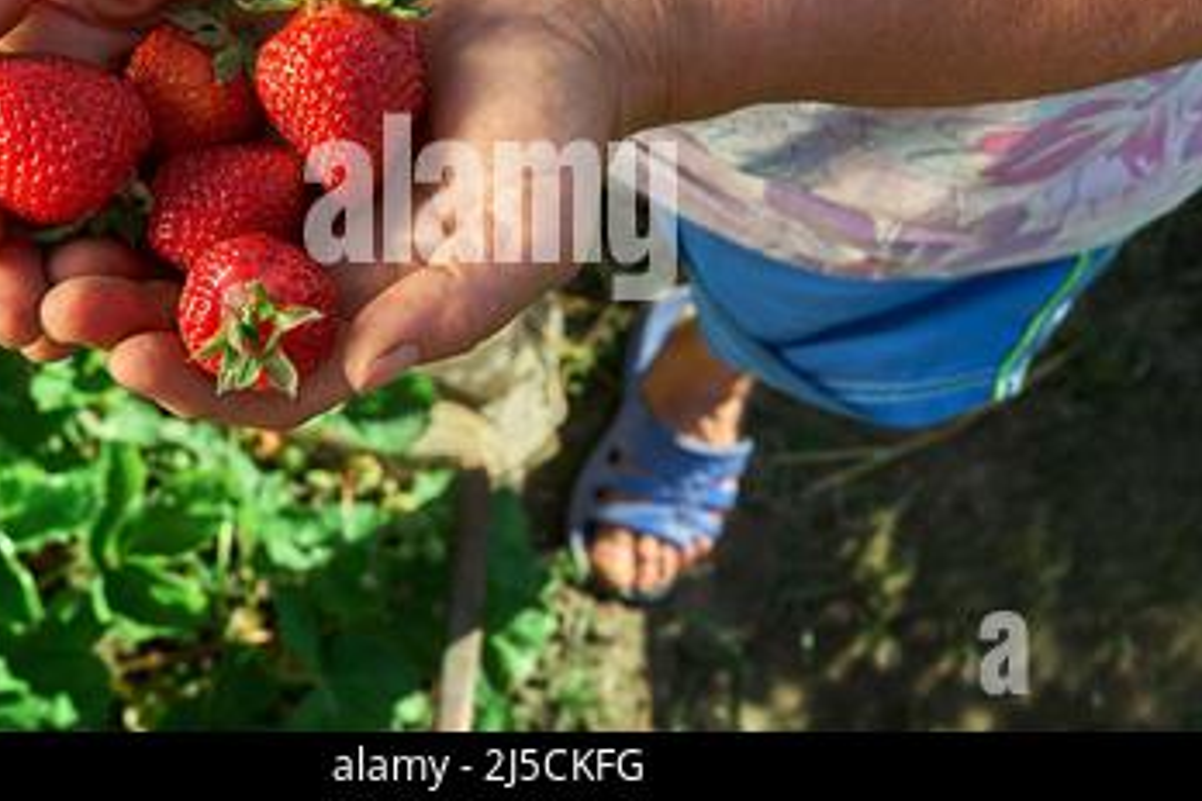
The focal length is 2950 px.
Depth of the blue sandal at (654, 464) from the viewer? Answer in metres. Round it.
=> around 2.0 m
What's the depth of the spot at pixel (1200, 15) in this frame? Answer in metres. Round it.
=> around 1.2 m
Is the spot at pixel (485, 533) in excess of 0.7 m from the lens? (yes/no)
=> yes
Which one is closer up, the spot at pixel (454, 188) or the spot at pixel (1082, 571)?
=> the spot at pixel (454, 188)
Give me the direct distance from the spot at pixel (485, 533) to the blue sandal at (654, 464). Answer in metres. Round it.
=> around 0.2 m
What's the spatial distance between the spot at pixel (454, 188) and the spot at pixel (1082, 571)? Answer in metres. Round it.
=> around 1.0 m
